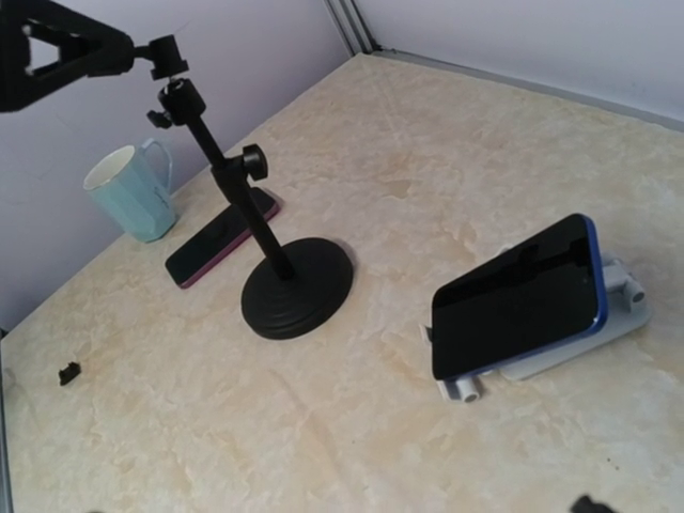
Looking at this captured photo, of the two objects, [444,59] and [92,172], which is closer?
[92,172]

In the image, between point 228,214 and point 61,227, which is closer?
point 228,214

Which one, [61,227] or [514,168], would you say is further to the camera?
[61,227]

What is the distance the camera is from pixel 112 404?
51.4 cm

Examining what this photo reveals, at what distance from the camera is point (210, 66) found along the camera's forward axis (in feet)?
2.54

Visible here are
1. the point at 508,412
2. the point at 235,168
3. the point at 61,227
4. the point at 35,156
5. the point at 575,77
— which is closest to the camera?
the point at 508,412

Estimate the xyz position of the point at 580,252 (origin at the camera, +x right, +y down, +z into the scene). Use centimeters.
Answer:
(13.3, -0.2, 28.1)

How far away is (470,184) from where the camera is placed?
50.9 centimetres

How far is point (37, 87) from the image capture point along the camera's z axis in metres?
0.26

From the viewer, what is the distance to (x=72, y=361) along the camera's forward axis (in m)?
0.60

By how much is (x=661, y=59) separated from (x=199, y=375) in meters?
0.52

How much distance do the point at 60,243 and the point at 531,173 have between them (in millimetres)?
652

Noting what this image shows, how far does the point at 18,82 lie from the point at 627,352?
0.40 metres

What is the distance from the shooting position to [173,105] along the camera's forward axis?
1.221 ft

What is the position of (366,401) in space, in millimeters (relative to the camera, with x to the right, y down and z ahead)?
(22, 107, 395)

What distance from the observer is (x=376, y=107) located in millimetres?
689

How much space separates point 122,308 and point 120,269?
0.08 m

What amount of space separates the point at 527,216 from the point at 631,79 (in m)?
0.20

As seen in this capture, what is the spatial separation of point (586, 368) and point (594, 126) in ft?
0.87

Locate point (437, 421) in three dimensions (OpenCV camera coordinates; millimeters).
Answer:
(68, 112, 359)

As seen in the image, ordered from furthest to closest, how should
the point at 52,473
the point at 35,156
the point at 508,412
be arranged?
the point at 35,156 > the point at 52,473 > the point at 508,412

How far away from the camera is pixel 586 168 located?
0.46 metres

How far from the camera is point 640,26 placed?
1.432 feet
